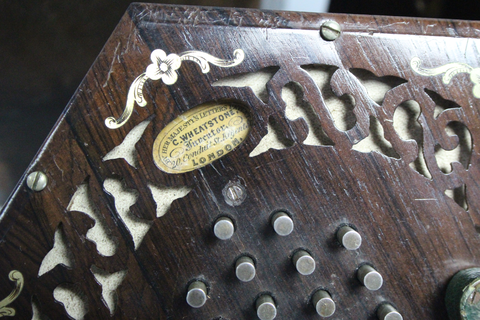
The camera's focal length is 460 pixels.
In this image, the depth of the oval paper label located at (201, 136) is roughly 11 cm.
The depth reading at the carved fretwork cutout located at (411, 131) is 12 cm.
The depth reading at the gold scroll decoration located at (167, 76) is 11 cm.
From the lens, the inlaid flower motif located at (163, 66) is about 11 cm away.
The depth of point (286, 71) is 11 cm.
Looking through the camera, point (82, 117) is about 11 cm away.
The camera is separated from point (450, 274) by 12 cm.
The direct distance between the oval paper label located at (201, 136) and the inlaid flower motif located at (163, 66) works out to 2 cm.
